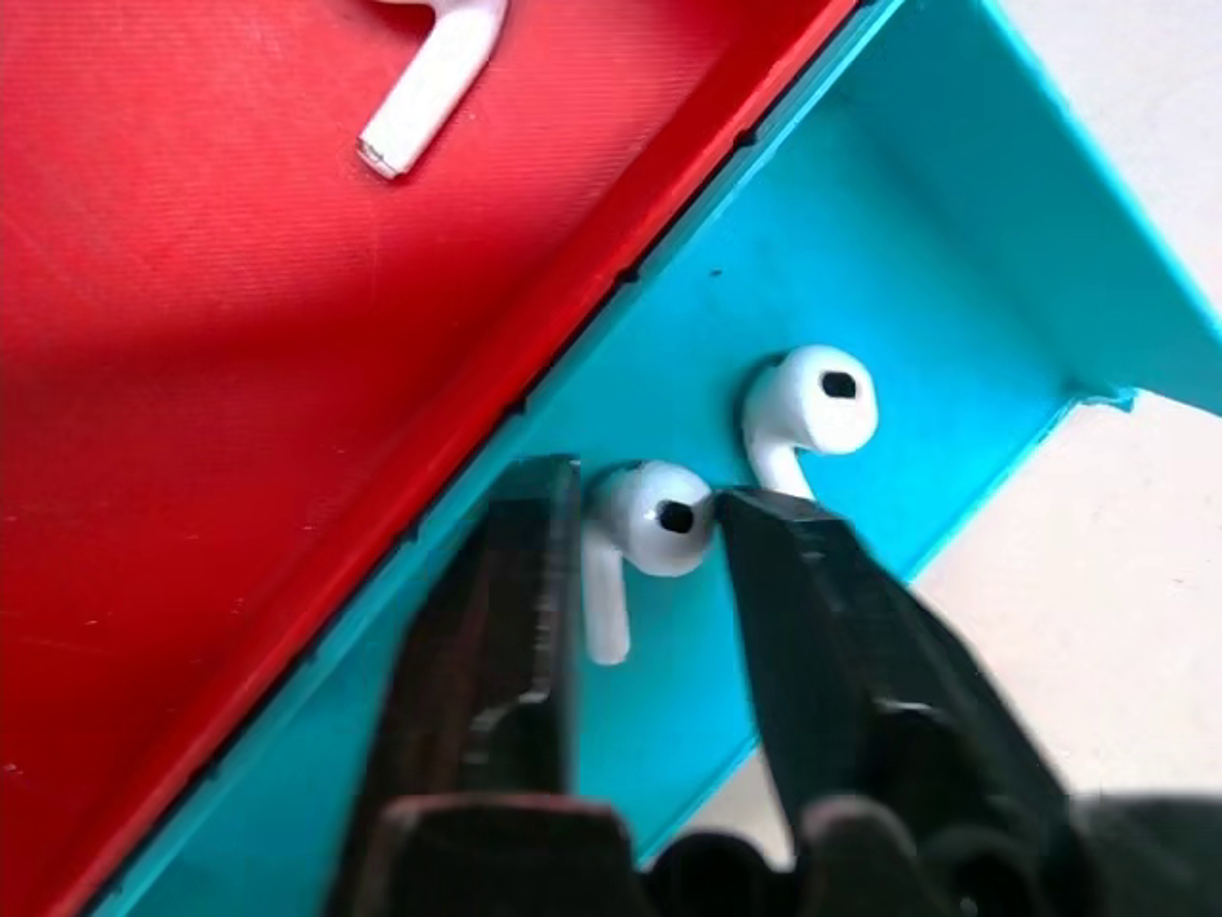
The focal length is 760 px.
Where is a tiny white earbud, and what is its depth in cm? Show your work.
Pixel: (812, 402)
Edge pixels: (755, 469), (858, 361)
Size in the image = √((858 − 755)² + (469 − 361)²) = 149 px
Actual size ≈ 2.0 cm
Depth = focal length × actual size ÷ size in the image = 760 × 2.0 ÷ 149 = 10.2 cm
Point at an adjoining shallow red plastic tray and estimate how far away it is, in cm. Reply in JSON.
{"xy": [264, 342], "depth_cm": 9.3}
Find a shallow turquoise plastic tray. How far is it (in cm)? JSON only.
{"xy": [974, 272], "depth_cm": 11.1}
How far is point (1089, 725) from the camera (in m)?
0.138
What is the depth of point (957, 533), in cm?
12.1
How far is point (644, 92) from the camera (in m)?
0.095
